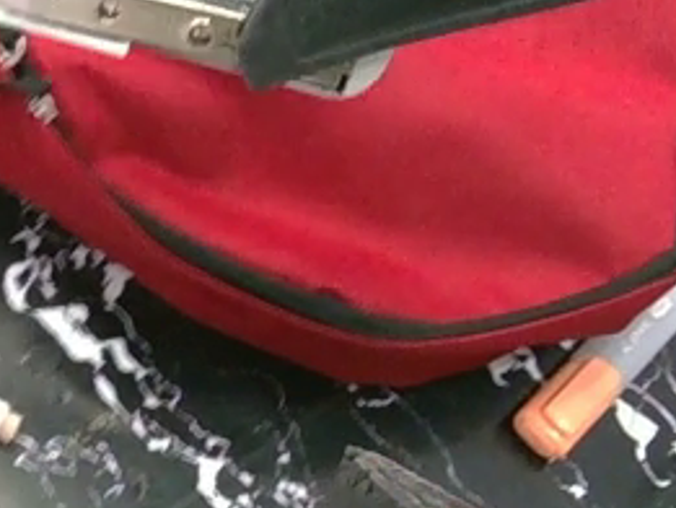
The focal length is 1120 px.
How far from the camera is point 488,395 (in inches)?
18.82

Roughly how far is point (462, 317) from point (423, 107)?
0.078 m

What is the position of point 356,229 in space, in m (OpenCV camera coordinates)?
(0.005, -0.008, 0.421)

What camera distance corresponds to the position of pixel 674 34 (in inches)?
20.42

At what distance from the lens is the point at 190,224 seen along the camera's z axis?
0.392 meters

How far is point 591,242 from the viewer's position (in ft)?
1.446

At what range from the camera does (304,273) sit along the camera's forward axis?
39.1 centimetres

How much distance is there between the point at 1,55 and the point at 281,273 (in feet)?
0.405

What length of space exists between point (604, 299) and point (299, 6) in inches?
8.15

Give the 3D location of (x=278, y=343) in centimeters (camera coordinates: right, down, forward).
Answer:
(-2.2, 3.2, 41.1)

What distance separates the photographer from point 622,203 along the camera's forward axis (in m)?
0.450

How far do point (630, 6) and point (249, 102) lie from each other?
18.2cm

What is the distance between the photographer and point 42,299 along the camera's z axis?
0.416m

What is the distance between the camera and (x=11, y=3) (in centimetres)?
26.8

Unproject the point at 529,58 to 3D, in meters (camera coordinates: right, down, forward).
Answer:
(0.069, -0.074, 0.469)

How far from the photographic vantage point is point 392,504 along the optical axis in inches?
5.09
